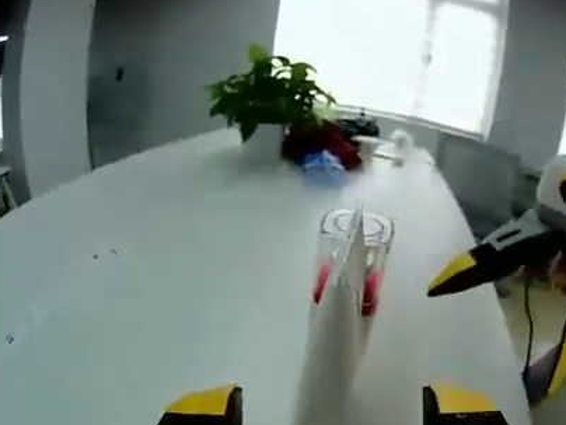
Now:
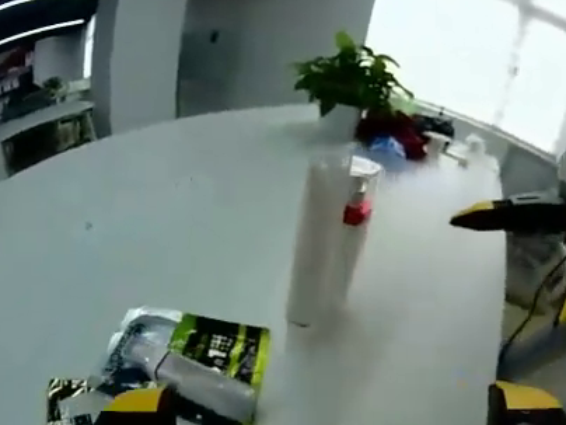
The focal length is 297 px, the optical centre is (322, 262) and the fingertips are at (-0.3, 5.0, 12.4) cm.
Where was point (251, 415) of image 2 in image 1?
out of view
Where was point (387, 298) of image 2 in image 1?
[386, 363]
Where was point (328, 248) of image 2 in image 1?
[349, 353]
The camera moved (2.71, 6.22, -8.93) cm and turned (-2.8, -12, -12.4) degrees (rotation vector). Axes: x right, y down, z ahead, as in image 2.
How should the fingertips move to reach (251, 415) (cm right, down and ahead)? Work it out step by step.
Match in image 1: out of view, so can't triangulate
Estimated depth ≈ 21.0 cm
Right of the camera ≈ -5.7 cm
Down from the camera ≈ 12.2 cm
Offset = (right, down, depth) − fingertips = (-5.7, 12.2, 21.0) − (-0.3, 5.0, 12.4) = (-5.4, 7.2, 8.6) cm
Is that point where the fingertips would close? no
